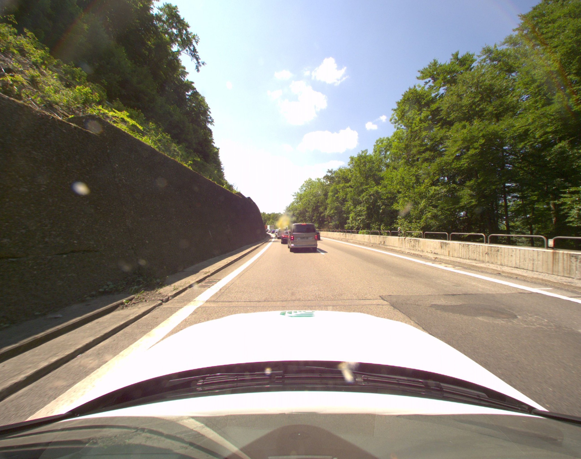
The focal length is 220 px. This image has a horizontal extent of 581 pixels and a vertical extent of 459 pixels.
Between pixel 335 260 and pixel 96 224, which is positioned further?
pixel 335 260

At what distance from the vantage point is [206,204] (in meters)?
12.2

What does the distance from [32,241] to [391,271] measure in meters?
8.84

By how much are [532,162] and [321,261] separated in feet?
47.1

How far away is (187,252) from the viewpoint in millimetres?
8325

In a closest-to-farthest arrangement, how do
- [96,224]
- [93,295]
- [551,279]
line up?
[93,295] → [96,224] → [551,279]

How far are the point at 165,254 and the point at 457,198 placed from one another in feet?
64.6

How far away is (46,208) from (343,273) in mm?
7393

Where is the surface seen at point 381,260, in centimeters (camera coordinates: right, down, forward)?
(409, 151, 1022)

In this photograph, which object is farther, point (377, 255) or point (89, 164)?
point (377, 255)

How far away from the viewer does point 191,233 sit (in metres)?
9.16

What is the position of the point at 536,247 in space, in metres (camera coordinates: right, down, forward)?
(7.59, 0.60, 6.83)

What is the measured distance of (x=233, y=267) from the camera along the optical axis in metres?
8.84

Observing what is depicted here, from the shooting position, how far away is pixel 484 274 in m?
7.02

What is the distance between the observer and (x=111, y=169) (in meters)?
5.77

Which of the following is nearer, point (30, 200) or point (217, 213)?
point (30, 200)

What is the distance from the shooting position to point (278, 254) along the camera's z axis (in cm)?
1373

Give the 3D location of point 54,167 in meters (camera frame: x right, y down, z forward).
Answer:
(-4.73, -1.19, 4.28)

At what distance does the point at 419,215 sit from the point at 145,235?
23130 millimetres

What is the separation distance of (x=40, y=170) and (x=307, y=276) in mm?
6485

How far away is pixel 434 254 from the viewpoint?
36.3 feet

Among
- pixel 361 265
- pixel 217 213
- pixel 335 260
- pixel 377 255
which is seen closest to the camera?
pixel 361 265

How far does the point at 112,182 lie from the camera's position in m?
5.67
